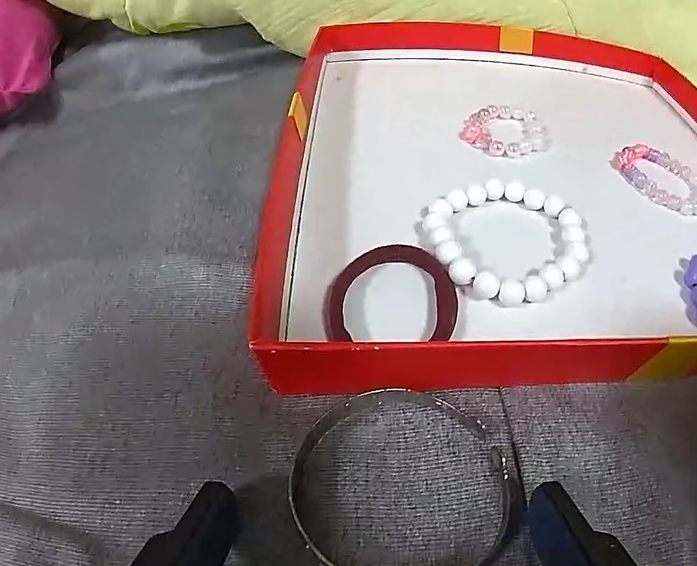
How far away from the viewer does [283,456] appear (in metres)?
0.125

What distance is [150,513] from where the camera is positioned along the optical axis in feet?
0.367

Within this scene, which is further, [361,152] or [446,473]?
[361,152]

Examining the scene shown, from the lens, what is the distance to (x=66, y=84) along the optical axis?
34.8 centimetres

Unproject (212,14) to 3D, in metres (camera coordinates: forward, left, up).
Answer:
(0.301, 0.106, 0.212)

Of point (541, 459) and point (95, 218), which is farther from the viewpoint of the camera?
point (95, 218)

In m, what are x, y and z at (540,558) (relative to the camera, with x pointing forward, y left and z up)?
(0.088, -0.046, -0.064)

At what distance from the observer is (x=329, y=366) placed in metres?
0.128

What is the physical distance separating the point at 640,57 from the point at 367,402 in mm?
341

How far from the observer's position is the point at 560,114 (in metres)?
0.244

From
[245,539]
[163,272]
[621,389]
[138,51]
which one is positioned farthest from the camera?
[138,51]

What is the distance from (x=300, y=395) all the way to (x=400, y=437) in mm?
34

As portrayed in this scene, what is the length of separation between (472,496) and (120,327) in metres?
0.137

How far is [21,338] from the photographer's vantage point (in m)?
0.160

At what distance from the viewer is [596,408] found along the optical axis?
12.7cm

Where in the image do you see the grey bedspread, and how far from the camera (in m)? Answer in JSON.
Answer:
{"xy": [43, 341], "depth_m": 0.158}

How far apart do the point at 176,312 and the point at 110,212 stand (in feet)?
0.292

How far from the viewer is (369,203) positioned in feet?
0.646

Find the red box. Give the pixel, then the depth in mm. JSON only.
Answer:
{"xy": [559, 363], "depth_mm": 124}
